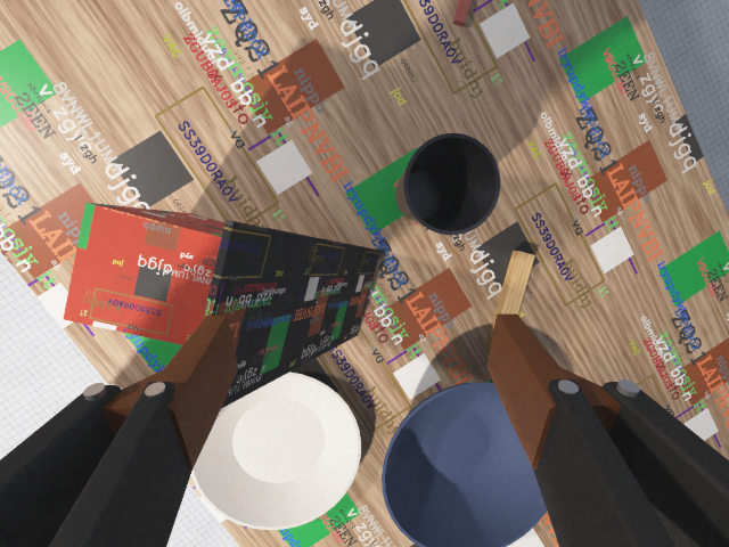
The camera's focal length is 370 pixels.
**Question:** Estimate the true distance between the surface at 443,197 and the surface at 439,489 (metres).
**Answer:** roughly 0.30 m

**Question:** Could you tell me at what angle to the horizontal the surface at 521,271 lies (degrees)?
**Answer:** roughly 0 degrees

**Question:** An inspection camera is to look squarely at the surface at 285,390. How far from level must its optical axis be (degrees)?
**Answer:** roughly 60 degrees

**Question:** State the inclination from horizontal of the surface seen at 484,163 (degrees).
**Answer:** roughly 82 degrees

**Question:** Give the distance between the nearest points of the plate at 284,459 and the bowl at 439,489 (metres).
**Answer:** roughly 0.03 m

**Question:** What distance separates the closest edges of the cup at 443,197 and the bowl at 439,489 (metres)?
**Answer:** roughly 0.14 m

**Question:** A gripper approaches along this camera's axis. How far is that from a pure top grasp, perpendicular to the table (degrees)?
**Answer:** roughly 10 degrees

